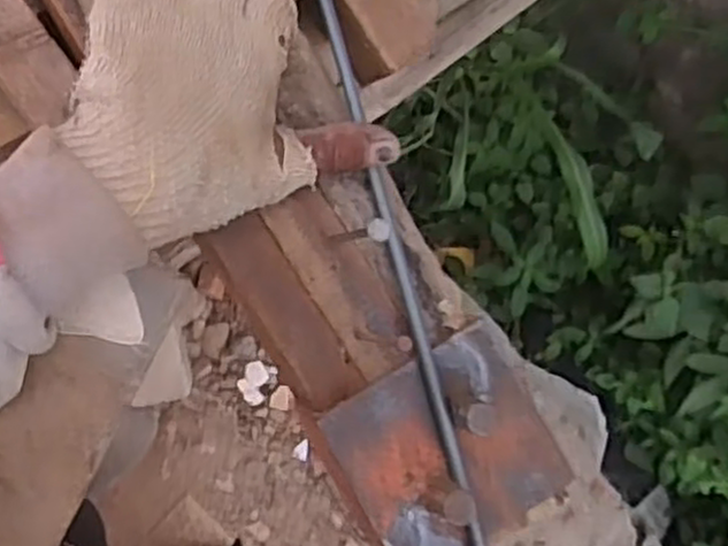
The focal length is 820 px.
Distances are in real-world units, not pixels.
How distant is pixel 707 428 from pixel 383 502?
5.057ft

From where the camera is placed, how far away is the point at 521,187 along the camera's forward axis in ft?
6.175

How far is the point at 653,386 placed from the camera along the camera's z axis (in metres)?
1.819

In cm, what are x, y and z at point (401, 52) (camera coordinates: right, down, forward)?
(1.8, -11.4, 41.9)

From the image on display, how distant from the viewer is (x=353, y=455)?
1.358 ft

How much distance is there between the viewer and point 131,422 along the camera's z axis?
1297 mm

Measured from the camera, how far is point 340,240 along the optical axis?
411mm

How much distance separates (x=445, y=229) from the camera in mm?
2013

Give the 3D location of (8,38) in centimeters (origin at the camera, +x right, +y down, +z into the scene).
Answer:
(-17.1, -11.3, 36.2)

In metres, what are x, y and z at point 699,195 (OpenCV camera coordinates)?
(0.585, -0.150, 1.599)

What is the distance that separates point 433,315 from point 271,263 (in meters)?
0.084

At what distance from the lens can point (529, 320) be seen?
1903 millimetres

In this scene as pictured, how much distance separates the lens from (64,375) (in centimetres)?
37.2

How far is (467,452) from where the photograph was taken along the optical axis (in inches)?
16.62

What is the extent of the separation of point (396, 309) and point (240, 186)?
106 millimetres

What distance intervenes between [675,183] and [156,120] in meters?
1.585
